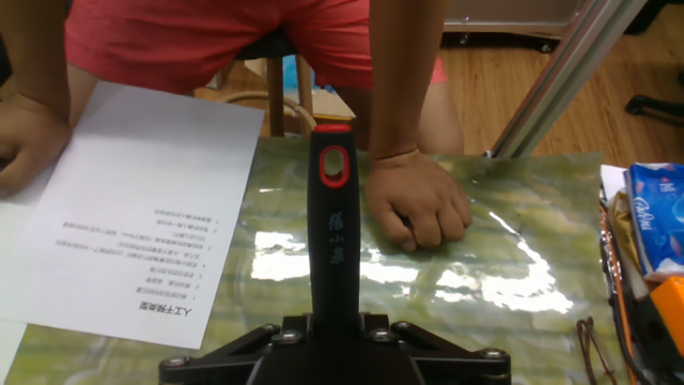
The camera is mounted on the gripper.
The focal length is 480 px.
<question>Estimate the real-world distance between point (340, 18) and point (449, 179). Tell me briefly.</question>
<answer>Best guess: 30.1 centimeters.</answer>
<question>What distance separates point (524, 219) from the camera? Tell me briefly.</question>
<answer>Around 58.4 centimeters.</answer>
<question>quick q: point (340, 18) under 30 centimeters from the cam? Return a boolean.</question>
<answer>False</answer>
<question>How distant is point (651, 305) from point (555, 61)? Tell me briefly.</question>
<answer>About 27.7 centimeters.</answer>
<question>Let me know the depth of point (555, 61). Tell me briefly.</question>
<answer>Depth: 46.3 centimeters.</answer>
<question>Estimate the camera's range to point (651, 305). Tell me briefly.</question>
<answer>Close to 51.1 centimeters.</answer>
